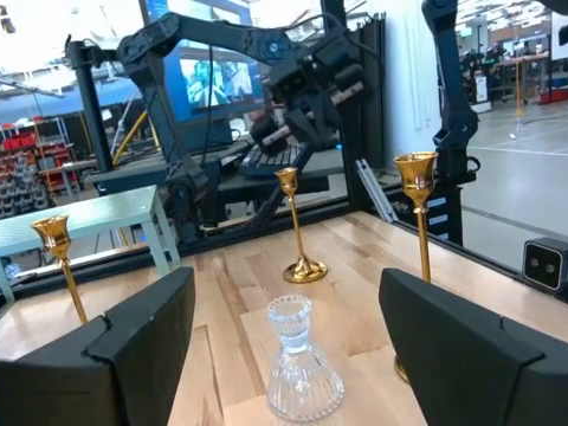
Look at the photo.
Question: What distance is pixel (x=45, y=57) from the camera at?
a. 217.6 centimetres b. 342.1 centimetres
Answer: b. 342.1 centimetres

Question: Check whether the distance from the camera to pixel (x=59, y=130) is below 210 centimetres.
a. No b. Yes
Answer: a. No

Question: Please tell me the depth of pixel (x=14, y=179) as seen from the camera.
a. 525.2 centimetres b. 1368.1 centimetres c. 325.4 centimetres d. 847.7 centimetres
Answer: c. 325.4 centimetres

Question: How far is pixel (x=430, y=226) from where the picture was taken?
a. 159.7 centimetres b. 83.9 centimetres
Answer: b. 83.9 centimetres

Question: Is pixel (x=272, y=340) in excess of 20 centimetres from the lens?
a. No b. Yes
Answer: b. Yes

